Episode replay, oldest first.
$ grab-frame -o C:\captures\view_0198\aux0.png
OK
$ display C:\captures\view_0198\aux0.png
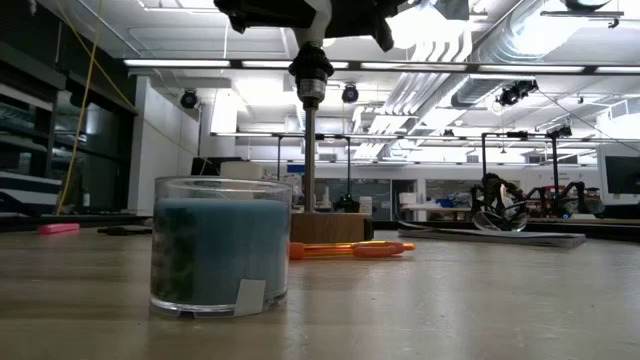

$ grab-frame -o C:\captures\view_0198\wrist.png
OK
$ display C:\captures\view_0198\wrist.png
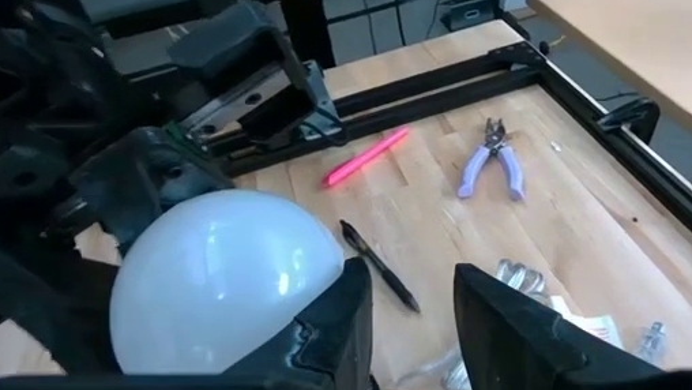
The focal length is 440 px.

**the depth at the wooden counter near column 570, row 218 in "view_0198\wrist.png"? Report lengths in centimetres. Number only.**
40.2

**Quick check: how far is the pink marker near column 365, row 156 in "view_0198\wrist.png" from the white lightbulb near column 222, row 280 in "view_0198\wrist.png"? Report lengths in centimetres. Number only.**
40.7

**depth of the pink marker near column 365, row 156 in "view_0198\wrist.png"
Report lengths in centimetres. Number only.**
49.9

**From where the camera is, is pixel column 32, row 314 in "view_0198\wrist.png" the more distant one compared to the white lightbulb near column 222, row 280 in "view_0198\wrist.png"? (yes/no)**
Yes

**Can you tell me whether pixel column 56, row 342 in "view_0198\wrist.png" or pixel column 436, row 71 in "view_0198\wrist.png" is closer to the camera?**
pixel column 56, row 342 in "view_0198\wrist.png"

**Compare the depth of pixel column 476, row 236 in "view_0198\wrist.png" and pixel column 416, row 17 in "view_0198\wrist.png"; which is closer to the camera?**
pixel column 476, row 236 in "view_0198\wrist.png"

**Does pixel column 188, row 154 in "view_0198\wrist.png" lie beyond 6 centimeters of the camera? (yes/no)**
Yes

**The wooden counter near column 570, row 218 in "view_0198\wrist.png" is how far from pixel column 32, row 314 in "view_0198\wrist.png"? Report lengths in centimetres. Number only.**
40.6

